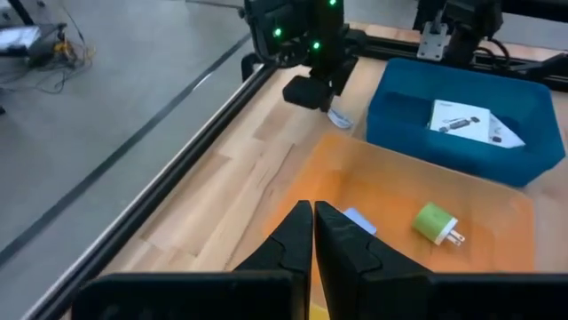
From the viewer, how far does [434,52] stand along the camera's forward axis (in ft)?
2.015

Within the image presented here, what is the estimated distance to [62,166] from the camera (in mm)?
1728

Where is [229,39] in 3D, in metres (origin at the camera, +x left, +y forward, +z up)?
(0.550, 2.759, 1.188)

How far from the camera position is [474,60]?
1.977 feet

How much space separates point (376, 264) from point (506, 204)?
0.366 m

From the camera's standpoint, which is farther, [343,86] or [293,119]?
[293,119]

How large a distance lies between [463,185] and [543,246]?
120mm

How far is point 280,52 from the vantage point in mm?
361

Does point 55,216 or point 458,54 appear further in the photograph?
point 55,216

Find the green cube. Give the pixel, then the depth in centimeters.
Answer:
(436, 221), 34.0 centimeters

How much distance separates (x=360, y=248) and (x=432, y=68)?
545 millimetres

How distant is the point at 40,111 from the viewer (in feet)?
6.889

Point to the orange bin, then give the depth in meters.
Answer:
(497,197), 0.337 meters

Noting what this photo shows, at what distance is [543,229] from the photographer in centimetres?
36.0

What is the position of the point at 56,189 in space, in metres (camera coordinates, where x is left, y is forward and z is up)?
(1.304, 1.611, -0.151)

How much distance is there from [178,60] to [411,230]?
8.581 feet

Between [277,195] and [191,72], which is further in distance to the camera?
[191,72]

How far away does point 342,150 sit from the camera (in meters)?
0.424

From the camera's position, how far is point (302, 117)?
1.747 ft
